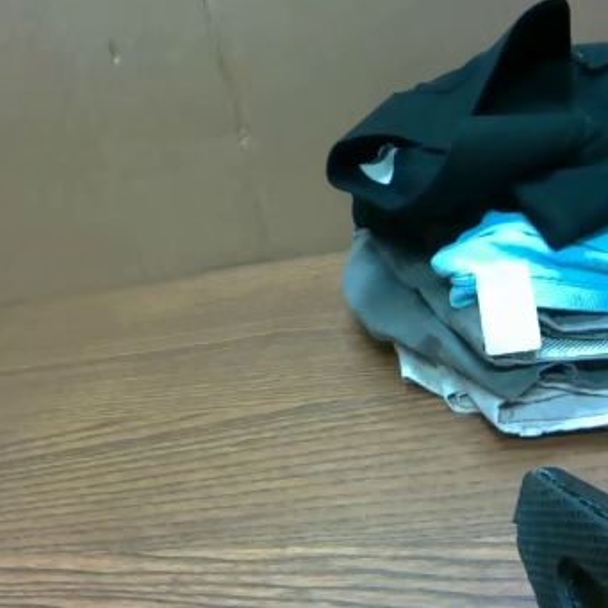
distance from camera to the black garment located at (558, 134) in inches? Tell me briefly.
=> Roughly 12.4 inches from the viewpoint.
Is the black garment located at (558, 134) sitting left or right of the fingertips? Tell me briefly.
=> Right, judging by the image.
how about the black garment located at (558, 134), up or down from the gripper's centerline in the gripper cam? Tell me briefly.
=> The gripper should go up.
